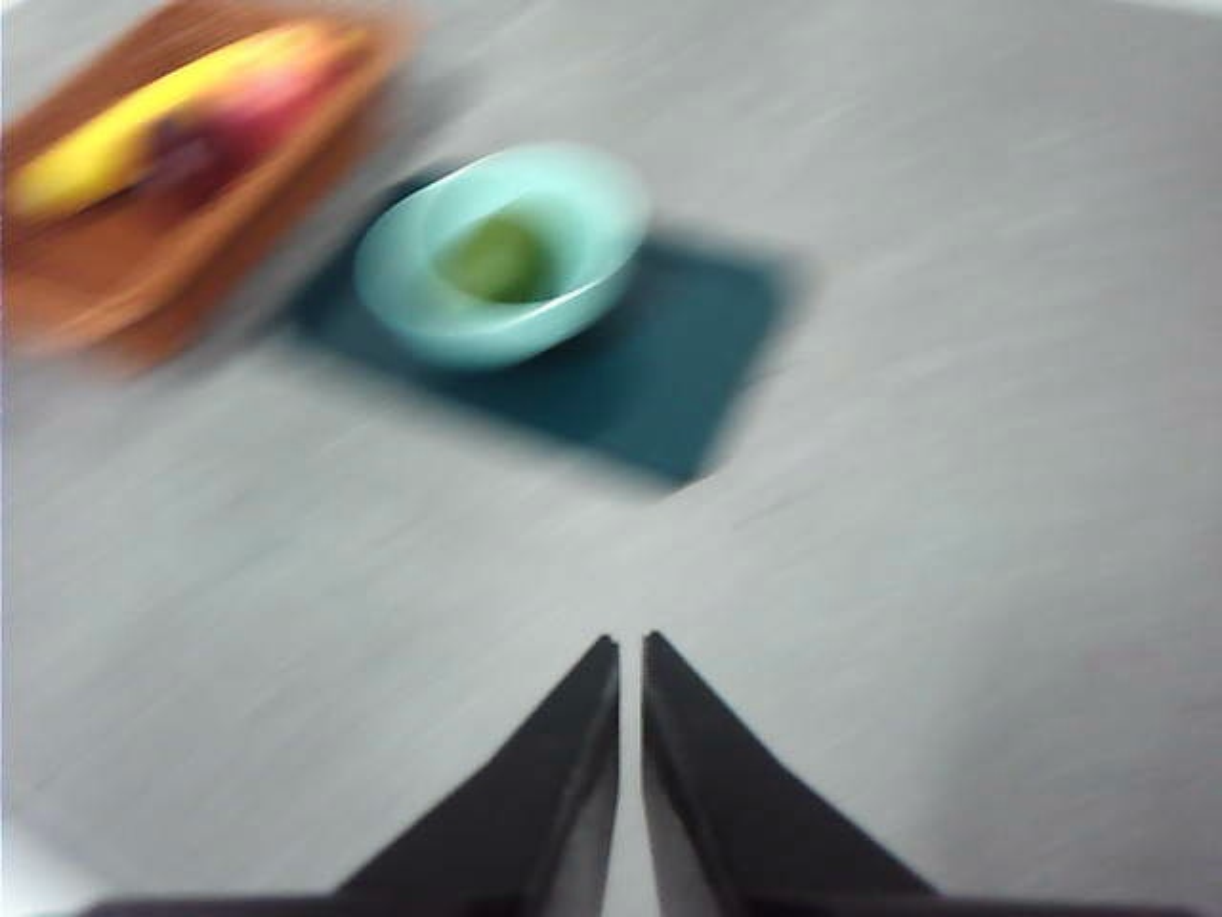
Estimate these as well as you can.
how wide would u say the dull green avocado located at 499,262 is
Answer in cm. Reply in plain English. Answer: The dull green avocado located at 499,262 has a width of 5.0 centimeters.
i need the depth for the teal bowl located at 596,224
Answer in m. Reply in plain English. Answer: The distance from the camera to the teal bowl located at 596,224 is 0.450 meters.
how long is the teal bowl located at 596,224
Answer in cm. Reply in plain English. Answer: End to end, the teal bowl located at 596,224 spans about 18.3 centimeters.
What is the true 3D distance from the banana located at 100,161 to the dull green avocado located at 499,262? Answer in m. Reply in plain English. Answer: The distance separating the banana located at 100,161 and the dull green avocado located at 499,262 is roughly 0.276 meters.
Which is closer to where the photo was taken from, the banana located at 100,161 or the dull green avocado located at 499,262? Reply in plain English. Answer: Of the banana located at 100,161 and the dull green avocado located at 499,262, the lower depth value goes to the dull green avocado.
